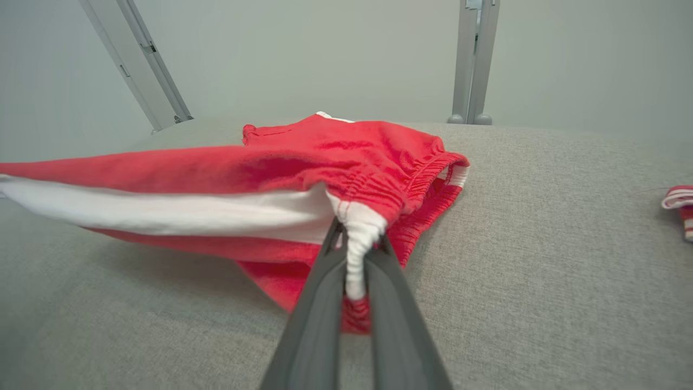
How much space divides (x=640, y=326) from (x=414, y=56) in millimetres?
550

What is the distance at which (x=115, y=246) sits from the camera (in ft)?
0.863

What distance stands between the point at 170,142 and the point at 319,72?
1.209 feet

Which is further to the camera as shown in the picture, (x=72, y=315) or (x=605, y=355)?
(x=72, y=315)

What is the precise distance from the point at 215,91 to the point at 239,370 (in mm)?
849

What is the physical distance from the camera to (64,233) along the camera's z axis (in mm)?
298

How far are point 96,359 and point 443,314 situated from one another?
9.27 inches

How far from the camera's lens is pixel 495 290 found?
0.162 meters

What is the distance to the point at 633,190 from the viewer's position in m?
0.208

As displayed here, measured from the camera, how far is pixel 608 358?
127 millimetres

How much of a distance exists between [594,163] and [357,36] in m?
0.495

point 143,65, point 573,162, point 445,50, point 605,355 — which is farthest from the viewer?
point 143,65

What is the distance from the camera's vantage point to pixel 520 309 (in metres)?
0.152

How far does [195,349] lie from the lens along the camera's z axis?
169mm

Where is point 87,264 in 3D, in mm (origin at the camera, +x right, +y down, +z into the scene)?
(-251, 66, 250)

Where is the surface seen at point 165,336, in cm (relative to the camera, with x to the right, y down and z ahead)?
(-12.3, 9.6, 17.9)

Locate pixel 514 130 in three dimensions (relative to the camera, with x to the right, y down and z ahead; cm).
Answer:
(20.7, -8.0, 32.2)

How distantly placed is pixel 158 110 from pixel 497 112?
3.189 ft

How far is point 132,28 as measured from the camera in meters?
0.743

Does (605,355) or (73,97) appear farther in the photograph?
(73,97)

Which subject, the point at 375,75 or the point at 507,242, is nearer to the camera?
the point at 507,242

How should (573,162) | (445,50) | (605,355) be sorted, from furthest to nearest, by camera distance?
1. (445,50)
2. (573,162)
3. (605,355)

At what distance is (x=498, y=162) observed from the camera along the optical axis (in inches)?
10.27
